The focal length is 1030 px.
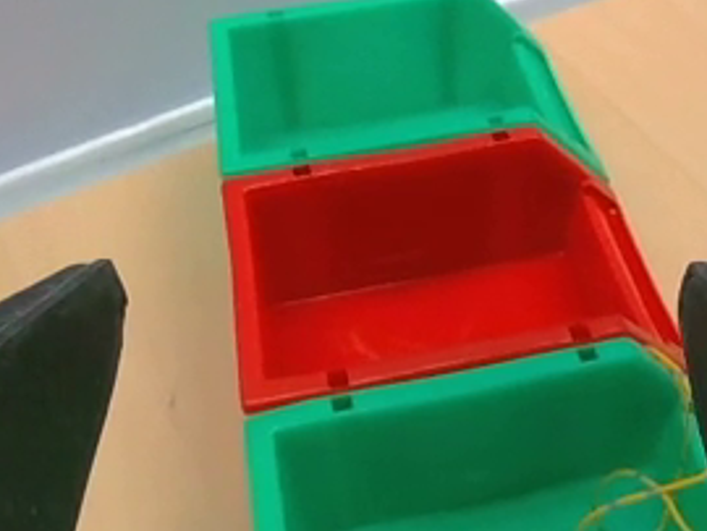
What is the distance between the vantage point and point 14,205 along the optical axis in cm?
56.6

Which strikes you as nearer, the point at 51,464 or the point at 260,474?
the point at 51,464

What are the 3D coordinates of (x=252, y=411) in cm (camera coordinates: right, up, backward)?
(-3.3, -4.9, -35.9)

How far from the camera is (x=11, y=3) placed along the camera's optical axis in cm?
52.1

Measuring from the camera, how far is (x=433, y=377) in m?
0.362

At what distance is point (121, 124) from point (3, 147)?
0.065 meters

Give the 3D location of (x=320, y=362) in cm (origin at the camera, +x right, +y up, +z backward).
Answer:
(-1.3, -4.2, -46.2)

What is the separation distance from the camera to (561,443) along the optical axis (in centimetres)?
39.0

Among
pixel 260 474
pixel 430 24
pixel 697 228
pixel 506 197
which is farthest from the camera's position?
pixel 430 24

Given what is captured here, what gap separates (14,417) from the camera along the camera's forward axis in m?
0.119

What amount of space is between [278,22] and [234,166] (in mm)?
122

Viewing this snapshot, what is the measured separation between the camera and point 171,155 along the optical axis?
57.6 centimetres

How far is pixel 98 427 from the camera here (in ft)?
0.487

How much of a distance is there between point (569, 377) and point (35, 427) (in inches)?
10.33

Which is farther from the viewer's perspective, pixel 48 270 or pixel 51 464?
pixel 48 270

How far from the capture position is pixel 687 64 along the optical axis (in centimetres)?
58.7

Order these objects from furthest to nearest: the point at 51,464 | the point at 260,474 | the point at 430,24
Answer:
the point at 430,24 > the point at 260,474 > the point at 51,464

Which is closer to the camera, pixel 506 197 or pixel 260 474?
pixel 260 474

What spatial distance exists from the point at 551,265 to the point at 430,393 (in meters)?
0.155

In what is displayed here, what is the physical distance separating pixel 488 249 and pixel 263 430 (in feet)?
0.564

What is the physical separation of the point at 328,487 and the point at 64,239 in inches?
9.02

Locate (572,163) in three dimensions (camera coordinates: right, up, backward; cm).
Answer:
(9.9, 4.6, -45.4)

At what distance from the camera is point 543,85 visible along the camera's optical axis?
52.2cm
